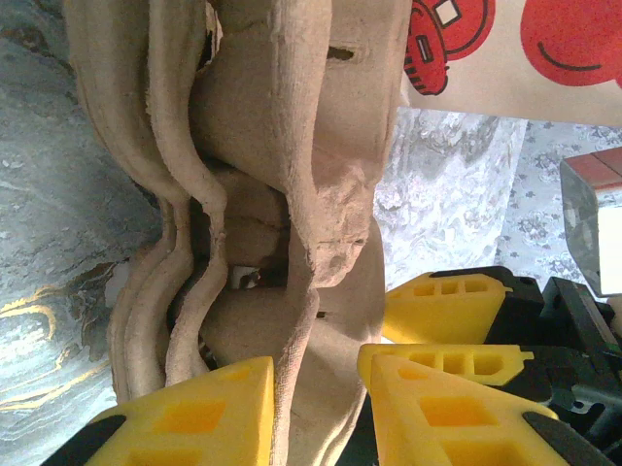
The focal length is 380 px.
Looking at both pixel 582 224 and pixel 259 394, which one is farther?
pixel 582 224

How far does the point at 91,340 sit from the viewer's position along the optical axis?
0.496 feet

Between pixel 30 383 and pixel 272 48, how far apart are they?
0.483 feet

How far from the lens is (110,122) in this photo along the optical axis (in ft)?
0.313

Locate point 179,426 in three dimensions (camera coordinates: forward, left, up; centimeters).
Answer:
(6.8, 2.5, -3.5)

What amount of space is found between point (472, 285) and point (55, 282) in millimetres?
175

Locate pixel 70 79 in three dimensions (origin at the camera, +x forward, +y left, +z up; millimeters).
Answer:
(121, 79, 50)

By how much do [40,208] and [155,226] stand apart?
0.042 meters

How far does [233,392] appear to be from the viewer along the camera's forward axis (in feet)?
0.234

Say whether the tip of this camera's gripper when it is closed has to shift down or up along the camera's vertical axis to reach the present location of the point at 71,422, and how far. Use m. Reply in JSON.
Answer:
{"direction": "down", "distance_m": 0.043}

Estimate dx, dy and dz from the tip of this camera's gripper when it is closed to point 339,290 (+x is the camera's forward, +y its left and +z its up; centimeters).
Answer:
(7.1, -0.9, 1.0)

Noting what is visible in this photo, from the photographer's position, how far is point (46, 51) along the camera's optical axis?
4.49 inches

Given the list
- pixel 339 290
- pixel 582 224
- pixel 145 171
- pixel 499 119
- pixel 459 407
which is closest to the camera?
pixel 459 407

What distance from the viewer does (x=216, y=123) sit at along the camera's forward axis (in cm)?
9.9

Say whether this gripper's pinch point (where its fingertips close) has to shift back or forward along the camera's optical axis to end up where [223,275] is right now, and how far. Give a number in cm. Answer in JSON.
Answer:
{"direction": "forward", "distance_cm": 2.4}

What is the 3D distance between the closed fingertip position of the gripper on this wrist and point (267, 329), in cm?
2.1

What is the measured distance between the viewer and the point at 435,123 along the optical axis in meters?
0.327

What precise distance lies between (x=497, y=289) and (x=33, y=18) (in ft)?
0.645

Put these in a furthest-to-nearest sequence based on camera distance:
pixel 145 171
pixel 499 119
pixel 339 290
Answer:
1. pixel 499 119
2. pixel 339 290
3. pixel 145 171

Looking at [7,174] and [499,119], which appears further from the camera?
[499,119]

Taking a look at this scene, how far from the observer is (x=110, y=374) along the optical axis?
0.161 m

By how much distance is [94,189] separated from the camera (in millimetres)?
136

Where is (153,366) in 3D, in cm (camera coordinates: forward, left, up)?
(11.2, 4.8, -3.9)

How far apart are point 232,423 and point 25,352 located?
116 millimetres

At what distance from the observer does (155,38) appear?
83 millimetres

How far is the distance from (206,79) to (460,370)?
129mm

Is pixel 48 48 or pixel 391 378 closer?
pixel 391 378
